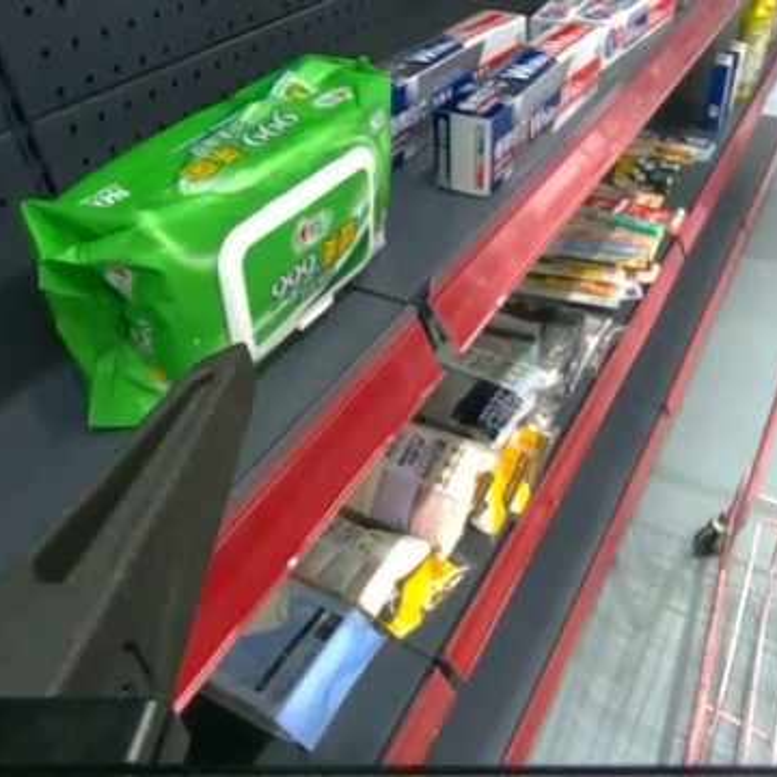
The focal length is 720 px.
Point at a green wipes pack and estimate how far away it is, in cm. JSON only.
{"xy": [206, 240], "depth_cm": 29.5}
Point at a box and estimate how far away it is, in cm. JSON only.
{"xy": [292, 668], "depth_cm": 64.3}
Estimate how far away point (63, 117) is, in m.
0.536
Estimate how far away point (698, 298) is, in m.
1.703
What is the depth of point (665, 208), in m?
1.288
